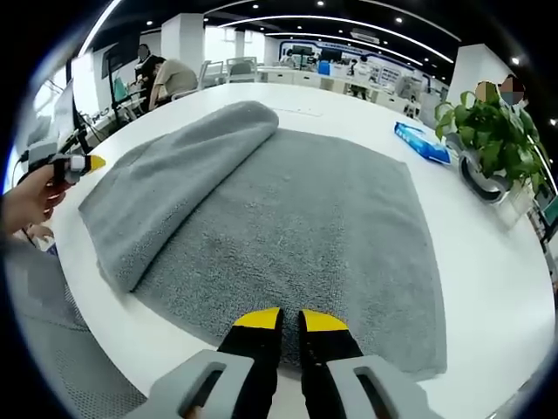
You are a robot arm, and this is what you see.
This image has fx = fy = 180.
The camera sees the blue packet at (421, 142) at a depth of 0.33 m.
Pixel (285, 235) has a depth from the camera of 0.16 m.
The distance from the camera to pixel (173, 230) is 0.14 m.
Relative to the camera, the towel at (289, 227) sits at a depth of 0.16 m.
A straight line from the towel at (289, 227) to the blue packet at (421, 142) would be 0.42 m long.
